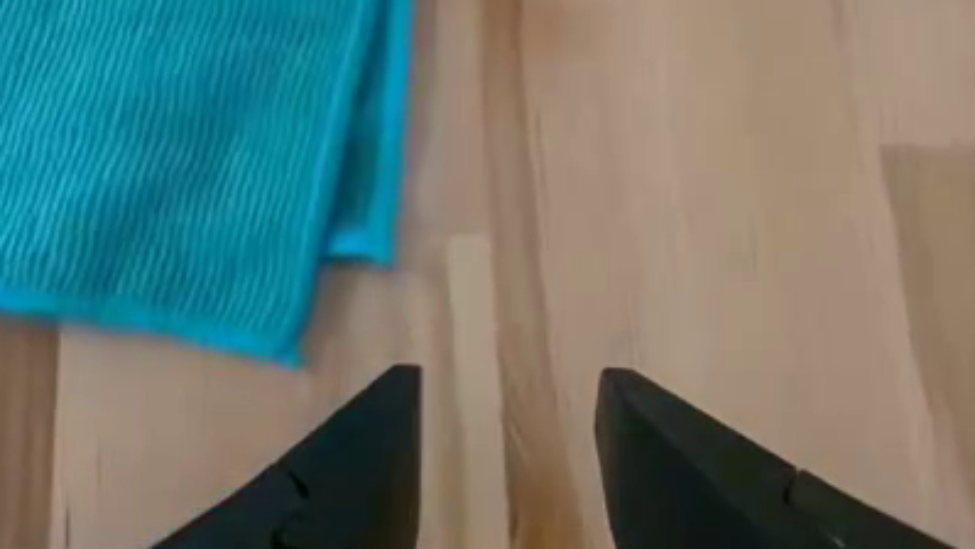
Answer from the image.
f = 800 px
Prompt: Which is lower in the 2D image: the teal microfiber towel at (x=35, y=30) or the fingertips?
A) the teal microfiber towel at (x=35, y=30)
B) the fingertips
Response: B

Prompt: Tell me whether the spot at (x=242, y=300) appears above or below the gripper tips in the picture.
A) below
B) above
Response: B

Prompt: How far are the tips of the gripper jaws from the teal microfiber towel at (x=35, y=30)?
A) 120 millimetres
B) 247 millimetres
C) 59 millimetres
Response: A

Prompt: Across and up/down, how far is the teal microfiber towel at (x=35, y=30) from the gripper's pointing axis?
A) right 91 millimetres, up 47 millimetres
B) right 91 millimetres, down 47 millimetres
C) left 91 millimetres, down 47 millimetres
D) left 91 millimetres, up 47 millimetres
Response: D

